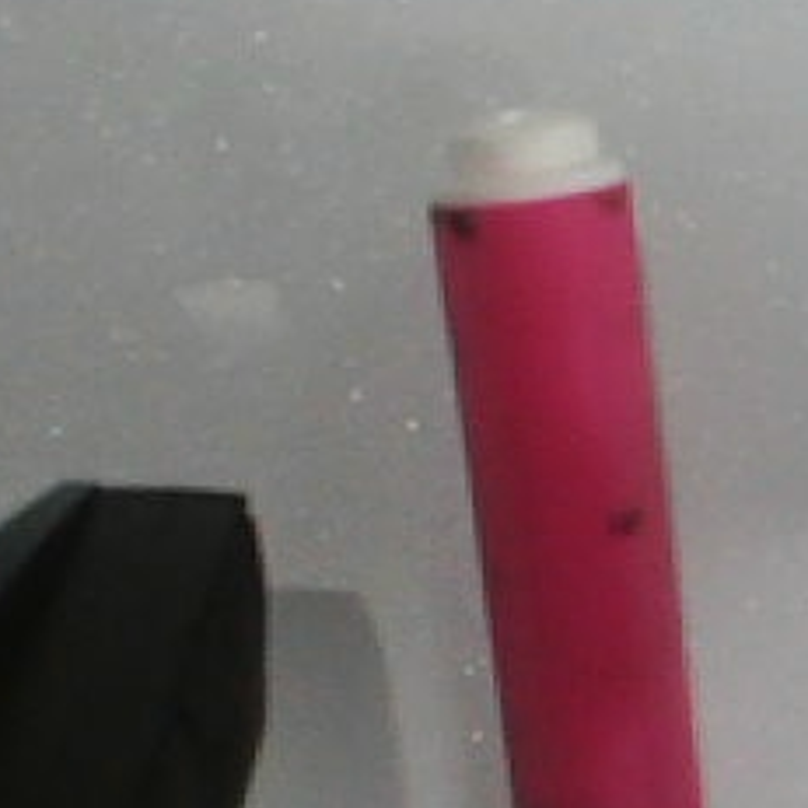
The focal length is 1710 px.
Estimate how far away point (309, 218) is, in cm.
13.9
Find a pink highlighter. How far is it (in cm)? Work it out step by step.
Position in the image: (536, 215)
Opposite edges: (495, 647), (679, 624)
Span in pixels = √((679 − 495)² + (647 − 624)²) = 185 px
Actual span ≈ 1.4 cm
Distance = focal length × actual span / span in pixels = 1710 × 1.4 / 185 = 12.9 cm
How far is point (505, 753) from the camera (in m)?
0.144
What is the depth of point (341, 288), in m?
0.140
